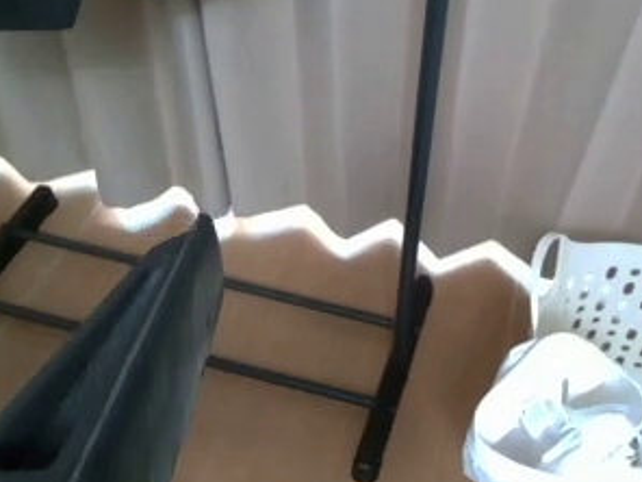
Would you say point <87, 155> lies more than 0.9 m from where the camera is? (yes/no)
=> yes
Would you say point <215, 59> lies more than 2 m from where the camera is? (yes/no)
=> no
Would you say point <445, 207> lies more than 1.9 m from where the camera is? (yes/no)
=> no
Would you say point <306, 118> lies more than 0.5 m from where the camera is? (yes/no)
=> yes
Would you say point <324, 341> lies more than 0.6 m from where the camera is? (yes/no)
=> yes
